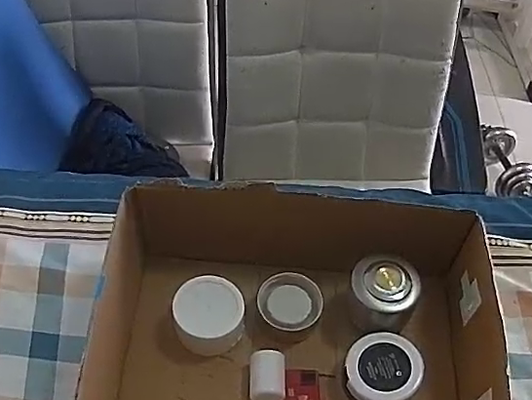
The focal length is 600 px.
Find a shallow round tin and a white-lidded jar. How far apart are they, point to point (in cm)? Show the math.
Shallow round tin: at (288, 305), depth ≈ 57.2 cm
White-lidded jar: at (208, 312), depth ≈ 54.3 cm
Difference in the image plane ≈ 7.5 cm
Depth difference = 57.2 − 54.3 = 2.9 cm
Distance = √(difference in the image plane² + depth difference²) = √(7.5² + 2.9²) = 8.0 cm
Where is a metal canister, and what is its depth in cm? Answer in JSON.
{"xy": [386, 288], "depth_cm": 54.6}
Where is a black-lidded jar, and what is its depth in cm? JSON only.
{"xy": [386, 371], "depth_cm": 52.7}
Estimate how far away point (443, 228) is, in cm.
56.5
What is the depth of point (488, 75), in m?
2.017
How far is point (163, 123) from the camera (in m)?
1.129
